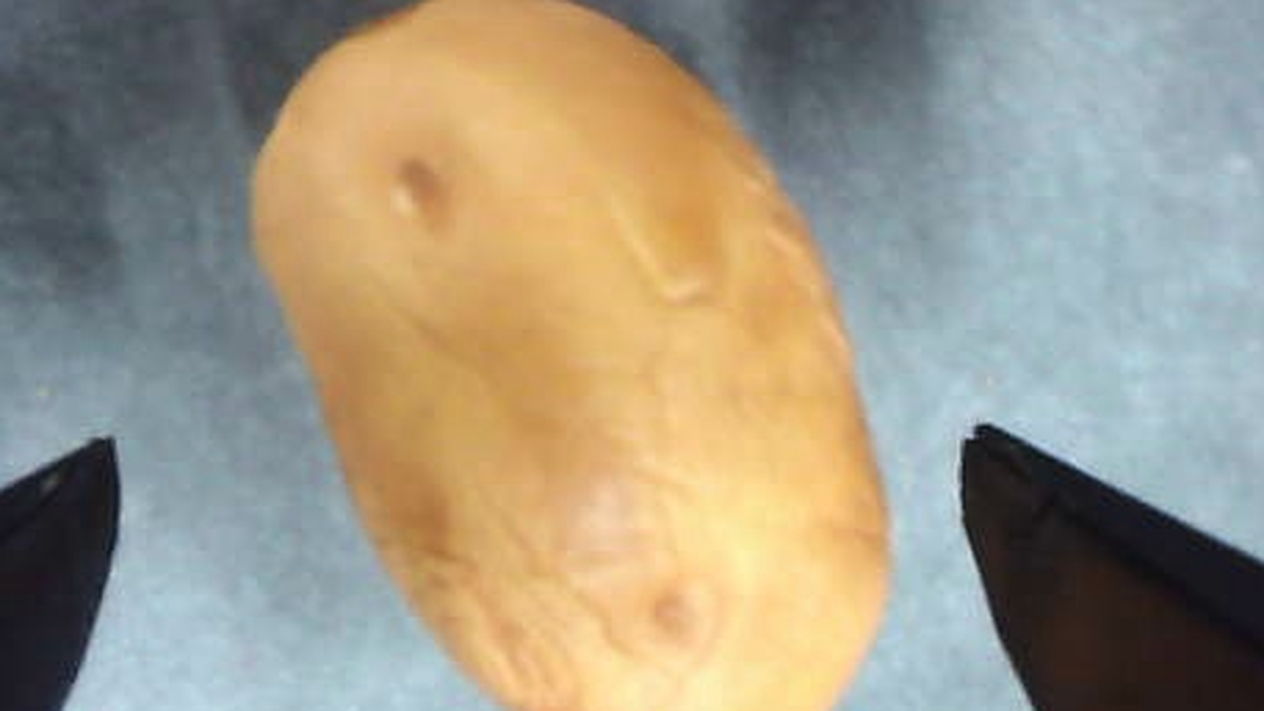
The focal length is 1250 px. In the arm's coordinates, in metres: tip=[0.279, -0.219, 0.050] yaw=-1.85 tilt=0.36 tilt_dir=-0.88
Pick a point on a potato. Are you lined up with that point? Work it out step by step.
Potato: pixel (579, 388)
Going straight down, the gripper lands at: (543, 474)
Error right in the image ≈ 0.001 m
Error up in the image ≈ 0.013 m
Image right, in the arm's axes = (cos(yaw), sin(yaw)) = (cos(-1.85), sin(-1.85)) = (-0.276, -0.961)
Image up, in the arm's axes = (-sin(yaw), cos(yaw)) = (0.961, -0.276)
Move = error right × image right + error up × image up = 0.001 × (-0.276, -0.961) + 0.013 × (0.961, -0.276) = (0.012, -0.005) m
Target = tip + move = (0.279, -0.219) + (0.012, -0.005) = (0.291, -0.224) m
Length of the move = √(0.012² + (-0.005)²) = 0.013 m
Lined up (within 0.02 m)? 0.013 < 0.02, so yes
